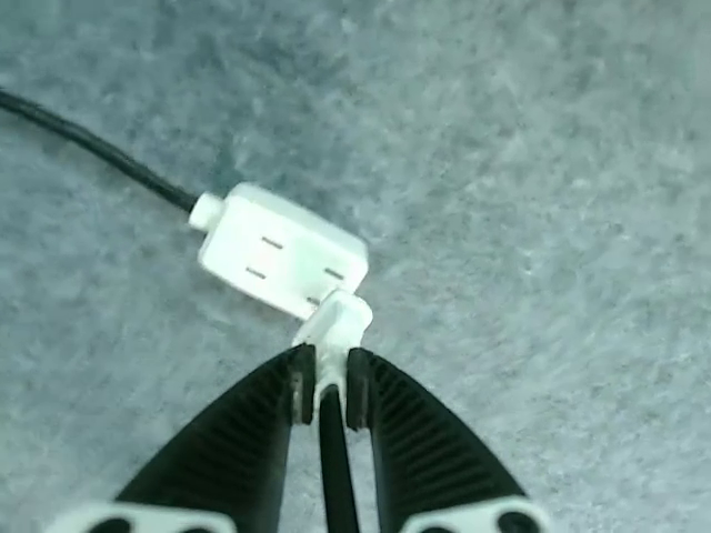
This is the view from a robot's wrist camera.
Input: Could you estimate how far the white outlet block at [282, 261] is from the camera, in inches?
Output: 6.1 in
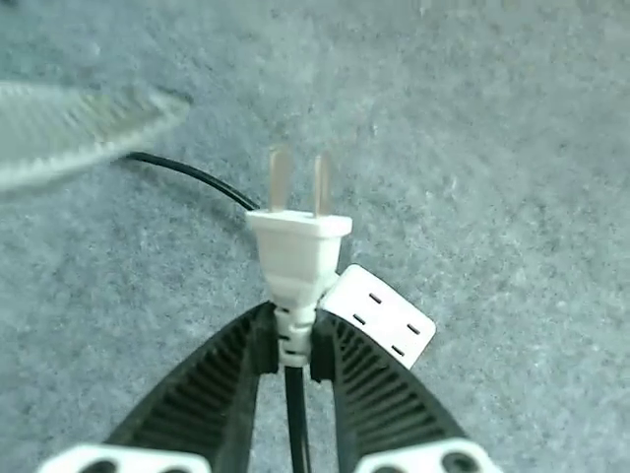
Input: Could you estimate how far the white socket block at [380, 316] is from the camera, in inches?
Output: 7.8 in
